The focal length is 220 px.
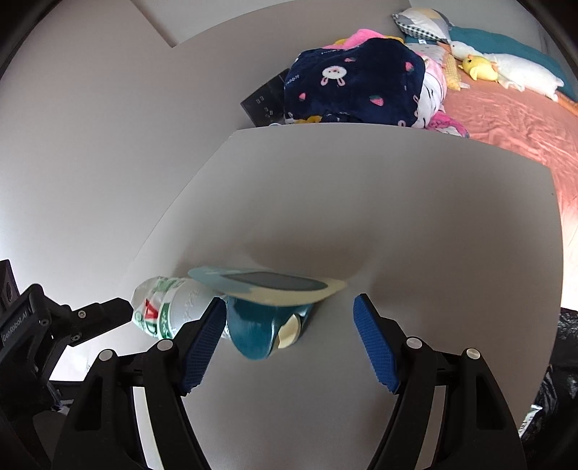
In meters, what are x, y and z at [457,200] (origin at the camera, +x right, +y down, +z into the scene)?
(0.129, -0.033, 0.132)

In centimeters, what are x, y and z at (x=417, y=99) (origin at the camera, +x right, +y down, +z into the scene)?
(21.6, -24.2, 26.9)

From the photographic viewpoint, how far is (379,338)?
79mm

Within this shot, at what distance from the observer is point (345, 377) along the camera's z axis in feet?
0.371

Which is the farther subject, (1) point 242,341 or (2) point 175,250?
(2) point 175,250

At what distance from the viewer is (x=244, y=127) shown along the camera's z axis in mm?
398

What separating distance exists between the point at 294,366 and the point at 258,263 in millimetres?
91

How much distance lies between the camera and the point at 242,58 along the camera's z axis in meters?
0.324

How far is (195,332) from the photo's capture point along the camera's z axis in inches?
3.16

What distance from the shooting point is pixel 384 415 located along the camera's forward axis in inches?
3.53

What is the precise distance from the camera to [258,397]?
0.417 feet

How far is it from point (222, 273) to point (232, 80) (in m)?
0.399

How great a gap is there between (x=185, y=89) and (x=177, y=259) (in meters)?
0.288

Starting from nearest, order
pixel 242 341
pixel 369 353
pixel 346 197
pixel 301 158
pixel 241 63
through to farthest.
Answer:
1. pixel 369 353
2. pixel 242 341
3. pixel 346 197
4. pixel 301 158
5. pixel 241 63

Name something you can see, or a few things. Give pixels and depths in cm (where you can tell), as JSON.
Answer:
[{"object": "peeled lid", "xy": [267, 284]}, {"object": "orange cover", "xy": [513, 116]}, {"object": "teal cup", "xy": [260, 325], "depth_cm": 10.9}, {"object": "black trash bag", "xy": [567, 362]}]

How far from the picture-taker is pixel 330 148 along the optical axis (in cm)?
22.5

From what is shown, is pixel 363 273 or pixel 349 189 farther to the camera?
pixel 349 189

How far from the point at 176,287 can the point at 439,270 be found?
0.645 feet
